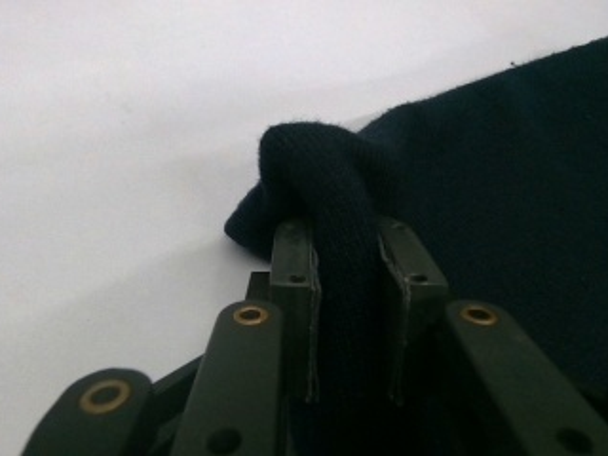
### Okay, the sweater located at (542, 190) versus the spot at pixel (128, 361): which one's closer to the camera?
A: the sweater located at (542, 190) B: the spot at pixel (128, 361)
B

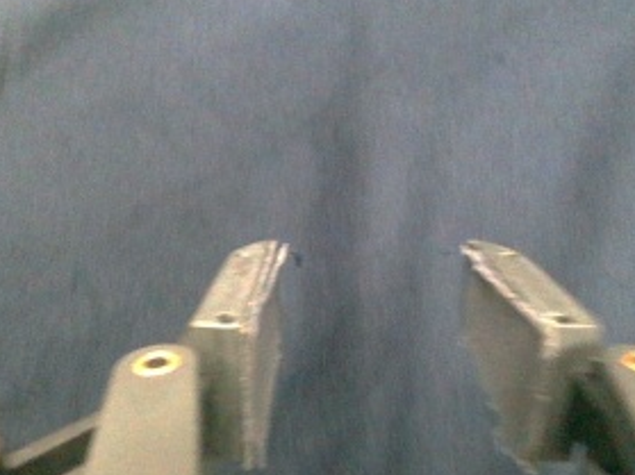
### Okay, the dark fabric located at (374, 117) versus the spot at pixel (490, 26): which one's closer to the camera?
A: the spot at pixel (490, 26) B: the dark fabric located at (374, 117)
B

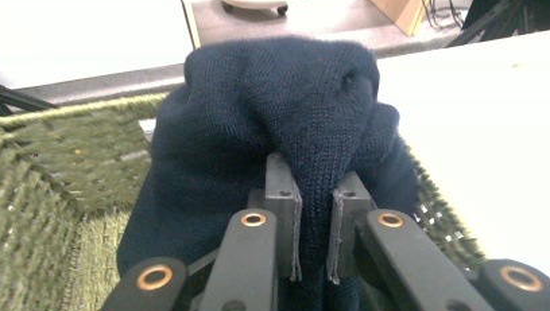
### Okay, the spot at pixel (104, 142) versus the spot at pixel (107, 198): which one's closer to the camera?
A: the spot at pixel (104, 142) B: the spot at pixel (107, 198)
A

